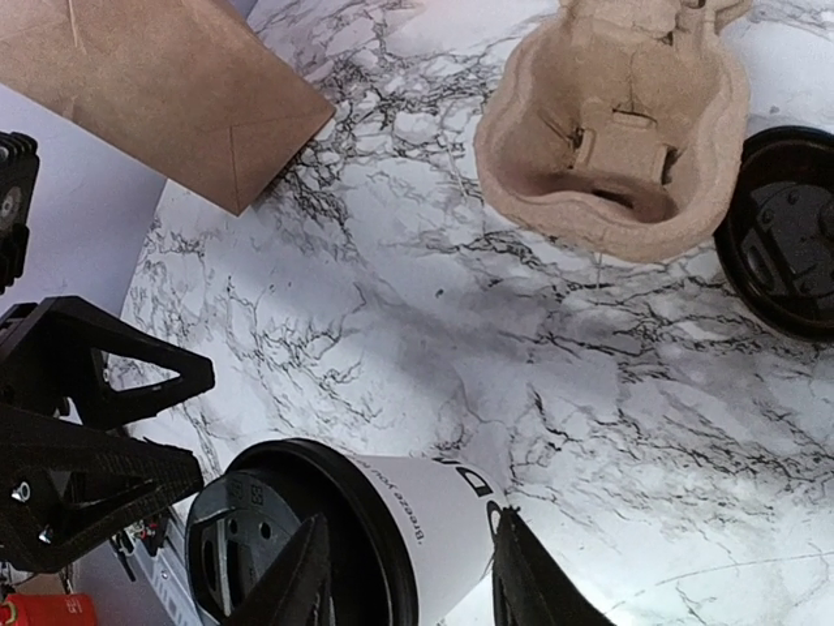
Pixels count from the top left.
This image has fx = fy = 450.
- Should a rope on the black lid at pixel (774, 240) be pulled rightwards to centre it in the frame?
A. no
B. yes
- A
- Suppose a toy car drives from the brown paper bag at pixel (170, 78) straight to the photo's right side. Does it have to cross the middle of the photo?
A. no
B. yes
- B
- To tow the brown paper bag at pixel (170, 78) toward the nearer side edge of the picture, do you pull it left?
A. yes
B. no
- A
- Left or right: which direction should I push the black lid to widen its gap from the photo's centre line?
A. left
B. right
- B
